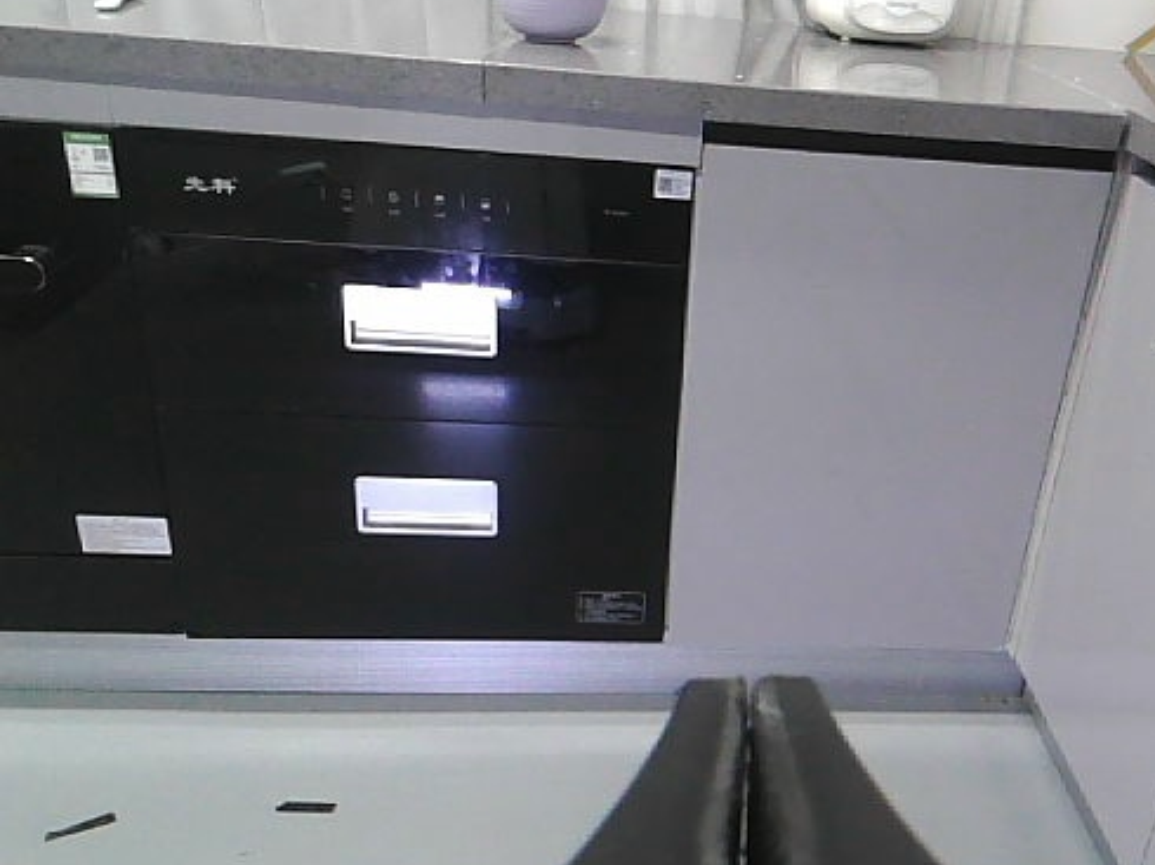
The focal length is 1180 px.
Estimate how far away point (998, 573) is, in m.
1.550
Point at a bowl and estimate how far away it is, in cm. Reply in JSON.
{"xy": [543, 8], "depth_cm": 130.7}
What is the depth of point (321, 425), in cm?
136.5
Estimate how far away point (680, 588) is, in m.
1.491
